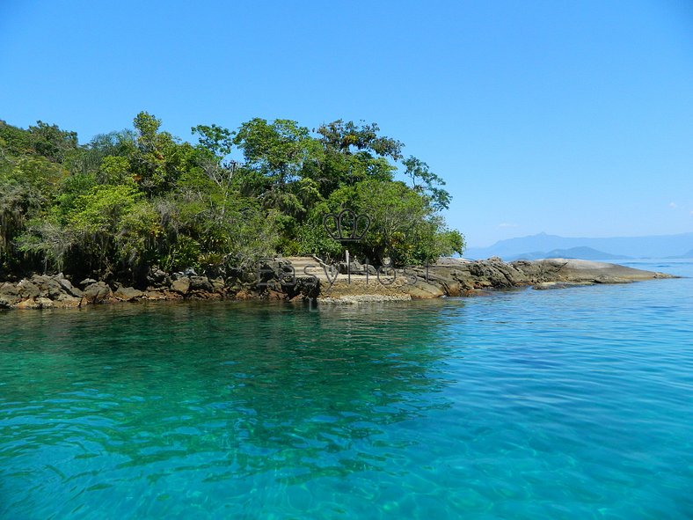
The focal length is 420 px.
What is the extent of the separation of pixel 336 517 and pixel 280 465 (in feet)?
4.32

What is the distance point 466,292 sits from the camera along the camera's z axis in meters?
30.8

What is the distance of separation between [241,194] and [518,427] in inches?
1264

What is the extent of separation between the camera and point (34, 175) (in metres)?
29.1

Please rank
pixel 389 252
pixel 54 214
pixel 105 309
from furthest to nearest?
pixel 389 252 > pixel 54 214 > pixel 105 309

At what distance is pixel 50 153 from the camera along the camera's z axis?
2147 inches

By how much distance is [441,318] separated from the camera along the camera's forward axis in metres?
18.2

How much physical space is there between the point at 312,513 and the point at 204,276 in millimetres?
25340

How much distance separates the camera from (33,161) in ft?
97.7

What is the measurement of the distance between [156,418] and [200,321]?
11571mm

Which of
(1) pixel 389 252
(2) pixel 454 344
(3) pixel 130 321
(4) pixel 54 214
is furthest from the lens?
(1) pixel 389 252

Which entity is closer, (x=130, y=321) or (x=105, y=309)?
(x=130, y=321)

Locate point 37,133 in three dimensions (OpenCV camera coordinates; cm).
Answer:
(-4265, -1747, 5844)

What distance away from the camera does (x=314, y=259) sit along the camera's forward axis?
31.5m

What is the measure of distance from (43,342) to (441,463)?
13653 mm

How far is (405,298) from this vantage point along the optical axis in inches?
1033

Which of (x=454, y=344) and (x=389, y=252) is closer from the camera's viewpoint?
(x=454, y=344)

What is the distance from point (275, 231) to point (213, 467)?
25.7 metres

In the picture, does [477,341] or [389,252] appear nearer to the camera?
[477,341]

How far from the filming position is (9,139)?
50.2m

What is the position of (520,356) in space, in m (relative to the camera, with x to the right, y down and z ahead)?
(4.50, 2.51, 10.98)

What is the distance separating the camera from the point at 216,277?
2873cm

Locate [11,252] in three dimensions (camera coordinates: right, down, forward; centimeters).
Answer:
(-2071, -44, 2622)
